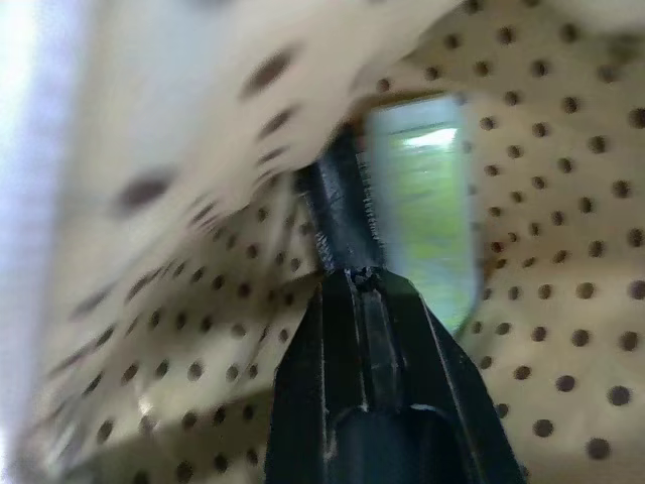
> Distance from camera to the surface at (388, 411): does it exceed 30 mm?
Yes.
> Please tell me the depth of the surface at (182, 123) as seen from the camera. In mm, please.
The camera is 62 mm from the surface at (182, 123).
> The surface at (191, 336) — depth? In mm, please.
I'd estimate 100 mm.
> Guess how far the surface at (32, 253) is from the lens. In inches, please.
The depth is 2.4 in.
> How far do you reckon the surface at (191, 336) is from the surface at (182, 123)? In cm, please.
Somewhere around 5.8 cm.
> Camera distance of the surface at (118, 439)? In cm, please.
Maybe 8.8 cm.
